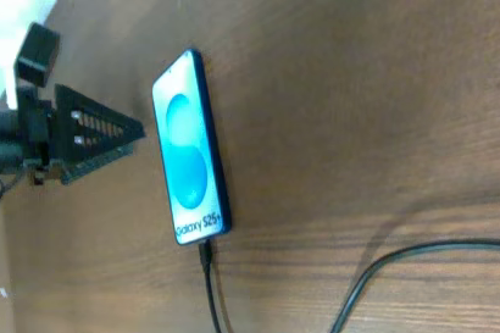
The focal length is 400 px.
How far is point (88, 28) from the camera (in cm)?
51.7
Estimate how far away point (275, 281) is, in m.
0.291
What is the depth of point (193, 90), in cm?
33.2
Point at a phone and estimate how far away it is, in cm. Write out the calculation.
Location: (181, 96)
Edge pixels: (174, 62), (205, 238)
Size in the image = sqrt((205 - 174)^2 + (238 - 62)^2) = 179 px
Actual size: about 15.9 cm
Distance from the camera = focal length * actual size / size in the image = 400 * 15.9 / 179 = 35.5 cm
